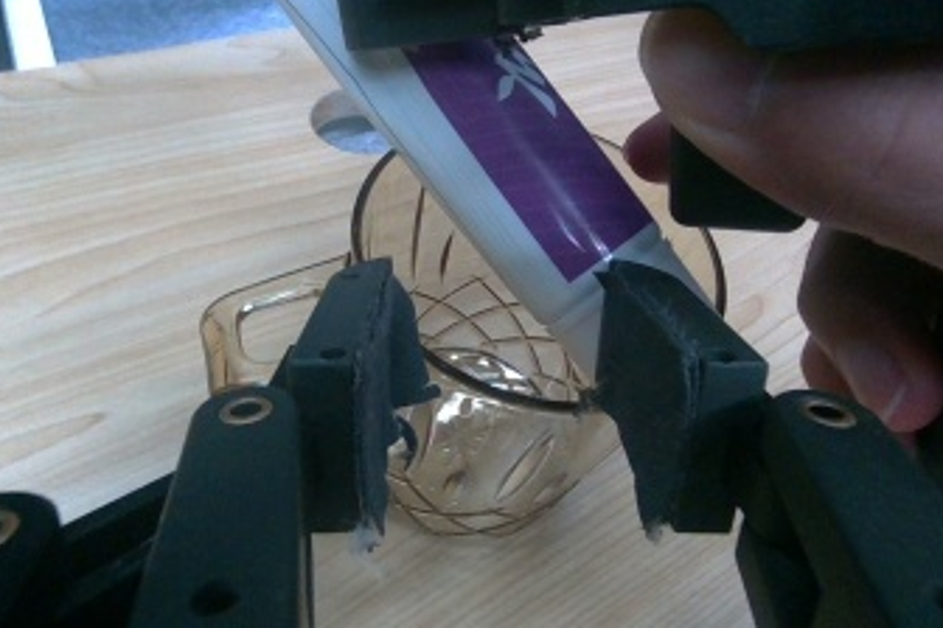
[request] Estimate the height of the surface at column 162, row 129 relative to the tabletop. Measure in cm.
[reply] 0.0
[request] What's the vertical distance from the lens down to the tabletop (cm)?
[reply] 19.0
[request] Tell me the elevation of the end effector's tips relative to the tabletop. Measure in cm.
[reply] 9.7
